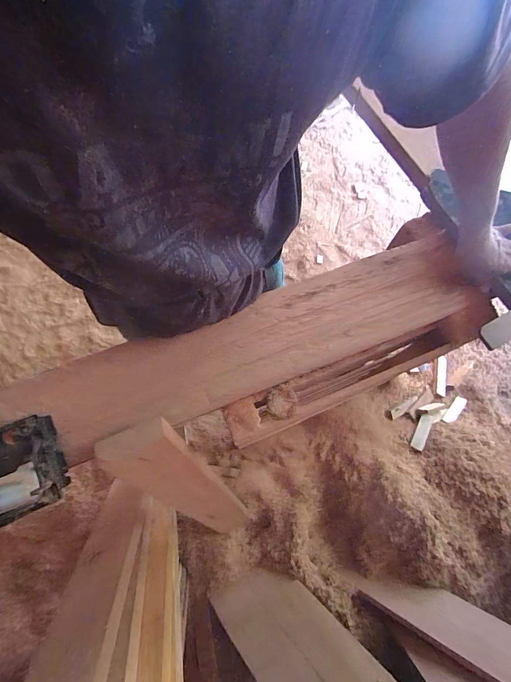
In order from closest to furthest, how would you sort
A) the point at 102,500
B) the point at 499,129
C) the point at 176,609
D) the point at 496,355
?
the point at 499,129 < the point at 176,609 < the point at 102,500 < the point at 496,355

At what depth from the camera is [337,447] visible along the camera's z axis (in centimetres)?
100.9

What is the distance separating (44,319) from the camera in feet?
4.19

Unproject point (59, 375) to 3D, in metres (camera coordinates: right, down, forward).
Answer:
(-0.308, 0.054, 0.506)

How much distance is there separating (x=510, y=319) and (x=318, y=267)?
2.938ft

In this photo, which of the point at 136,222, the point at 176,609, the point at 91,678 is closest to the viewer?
the point at 136,222

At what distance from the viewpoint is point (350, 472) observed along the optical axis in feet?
3.14

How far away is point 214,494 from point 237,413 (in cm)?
31.4

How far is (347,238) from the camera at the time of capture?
1.42m

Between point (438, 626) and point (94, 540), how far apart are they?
78.6 cm

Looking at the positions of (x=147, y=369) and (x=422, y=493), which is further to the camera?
(x=422, y=493)

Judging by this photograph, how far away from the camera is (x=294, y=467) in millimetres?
1021

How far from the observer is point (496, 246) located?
1.726 feet

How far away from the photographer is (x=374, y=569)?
0.82 metres

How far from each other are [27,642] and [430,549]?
108.2 centimetres

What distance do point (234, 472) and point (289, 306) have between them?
2.218ft

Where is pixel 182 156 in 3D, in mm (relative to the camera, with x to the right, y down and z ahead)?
(-48, -121, 211)

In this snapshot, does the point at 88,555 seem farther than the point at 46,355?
No

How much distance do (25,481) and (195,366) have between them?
0.27 meters

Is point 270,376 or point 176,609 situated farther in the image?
point 176,609

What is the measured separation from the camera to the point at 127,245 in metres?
0.25

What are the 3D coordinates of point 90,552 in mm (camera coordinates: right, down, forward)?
(-366, 470, 713)

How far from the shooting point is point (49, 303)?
129.8 cm
